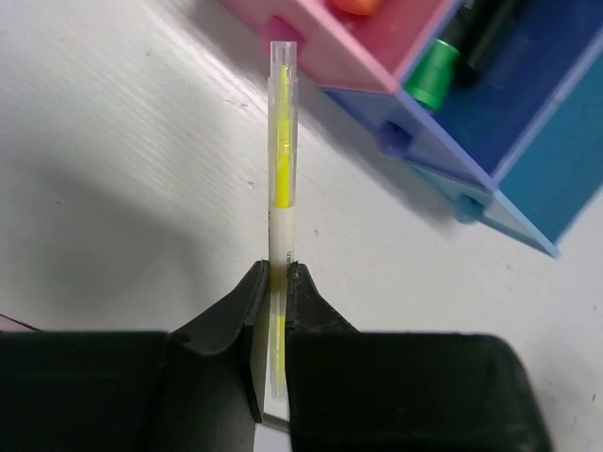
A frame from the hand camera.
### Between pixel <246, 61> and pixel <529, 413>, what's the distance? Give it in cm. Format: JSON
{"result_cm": 18.9}

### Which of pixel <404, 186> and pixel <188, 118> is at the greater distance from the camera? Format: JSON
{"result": "pixel <404, 186>"}

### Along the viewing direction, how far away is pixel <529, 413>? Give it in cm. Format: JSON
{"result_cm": 3.0}

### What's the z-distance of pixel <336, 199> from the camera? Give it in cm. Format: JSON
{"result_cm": 23.1}

